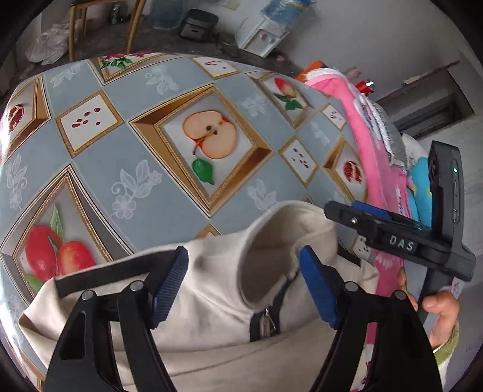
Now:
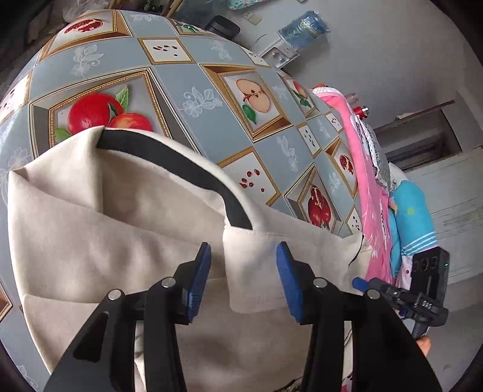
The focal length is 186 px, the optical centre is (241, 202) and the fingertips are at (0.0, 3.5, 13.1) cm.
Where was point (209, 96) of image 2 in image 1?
[144, 174]
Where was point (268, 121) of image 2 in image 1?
[234, 167]
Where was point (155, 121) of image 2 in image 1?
[92, 244]
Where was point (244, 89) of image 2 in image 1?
[196, 131]
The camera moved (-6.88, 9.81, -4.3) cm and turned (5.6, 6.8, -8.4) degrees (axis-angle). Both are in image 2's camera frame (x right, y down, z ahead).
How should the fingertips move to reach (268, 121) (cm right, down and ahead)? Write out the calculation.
In image 1: (234, 167)
Lens distortion: too large to triangulate
Depth by eye ≈ 25.4 cm
Right of the camera ≈ 4.0 cm
Down from the camera ≈ -12.0 cm
Offset = (right, down, depth) - fingertips = (4.0, -12.0, 25.4) - (0.0, 3.5, 13.1) = (4.0, -15.5, 12.3) cm
Would the fingertips close on that exact spot? no
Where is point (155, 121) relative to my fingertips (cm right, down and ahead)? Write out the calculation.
In image 1: (92, 244)
Lens distortion: too large to triangulate
Depth by eye ≈ 14.2 cm
Right of the camera ≈ -7.7 cm
Down from the camera ≈ -7.2 cm
Offset = (right, down, depth) - fingertips = (-7.7, -7.2, 14.2) - (0.0, 3.5, 13.1) = (-7.7, -10.7, 1.1) cm
Would the fingertips close on that exact spot? no
